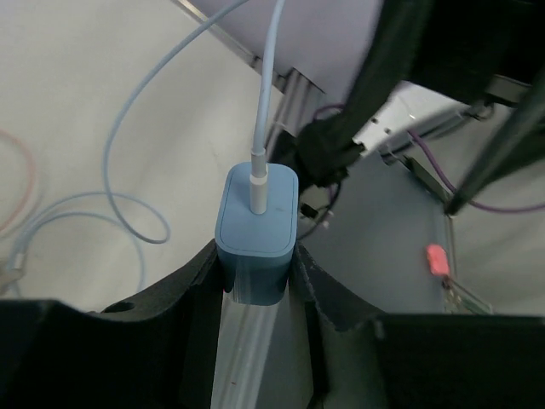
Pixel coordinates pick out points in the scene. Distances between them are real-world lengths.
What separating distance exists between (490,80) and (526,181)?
858 mm

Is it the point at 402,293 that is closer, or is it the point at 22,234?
the point at 22,234

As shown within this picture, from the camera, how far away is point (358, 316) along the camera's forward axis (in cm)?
6.9

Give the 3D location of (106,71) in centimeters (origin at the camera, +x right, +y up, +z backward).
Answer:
(-21.7, 17.8, -43.5)

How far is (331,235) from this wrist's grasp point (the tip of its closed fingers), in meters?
0.452

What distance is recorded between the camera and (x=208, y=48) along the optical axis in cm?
56.9

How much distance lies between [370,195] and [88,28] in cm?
56.7

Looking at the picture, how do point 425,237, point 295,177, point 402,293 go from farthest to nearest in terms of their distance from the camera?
1. point 425,237
2. point 402,293
3. point 295,177

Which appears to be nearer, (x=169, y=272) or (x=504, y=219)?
(x=169, y=272)

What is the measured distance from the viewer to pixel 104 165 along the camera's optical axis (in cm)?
38.2

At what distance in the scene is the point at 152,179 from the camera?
16.47 inches

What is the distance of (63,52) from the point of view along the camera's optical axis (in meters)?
0.409

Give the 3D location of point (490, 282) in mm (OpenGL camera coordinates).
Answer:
(616, -213, -928)

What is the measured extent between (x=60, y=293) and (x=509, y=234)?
3.286 feet

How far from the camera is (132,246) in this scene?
0.373 m

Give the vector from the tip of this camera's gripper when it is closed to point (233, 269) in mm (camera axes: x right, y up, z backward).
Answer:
(-7, -4, 33)

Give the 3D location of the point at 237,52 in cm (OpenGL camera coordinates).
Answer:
(-6.5, 29.4, -63.3)

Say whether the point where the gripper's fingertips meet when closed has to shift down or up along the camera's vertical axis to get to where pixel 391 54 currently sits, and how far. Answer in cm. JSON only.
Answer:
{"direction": "up", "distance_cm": 8.2}

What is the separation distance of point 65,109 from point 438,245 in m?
0.802

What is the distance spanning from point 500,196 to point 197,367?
3.310 feet

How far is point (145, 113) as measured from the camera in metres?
0.446

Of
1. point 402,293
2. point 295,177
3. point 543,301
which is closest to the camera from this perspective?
point 295,177

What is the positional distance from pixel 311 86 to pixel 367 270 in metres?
0.400

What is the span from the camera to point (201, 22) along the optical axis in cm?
58.7

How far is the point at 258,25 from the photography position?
64.0cm

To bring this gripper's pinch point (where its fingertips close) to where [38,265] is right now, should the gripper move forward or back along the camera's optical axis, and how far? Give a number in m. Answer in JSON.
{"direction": "forward", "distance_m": 0.165}

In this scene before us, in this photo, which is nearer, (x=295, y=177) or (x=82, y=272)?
(x=295, y=177)
